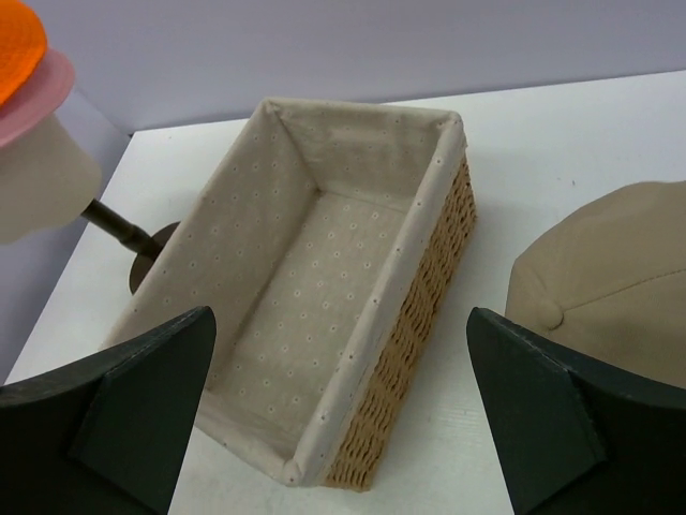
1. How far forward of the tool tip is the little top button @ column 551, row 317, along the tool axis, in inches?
2 in.
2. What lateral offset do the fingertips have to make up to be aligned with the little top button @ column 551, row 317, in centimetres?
Right by 12 cm.
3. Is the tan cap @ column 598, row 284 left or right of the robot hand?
Right.
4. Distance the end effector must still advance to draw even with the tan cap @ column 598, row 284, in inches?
2 in.
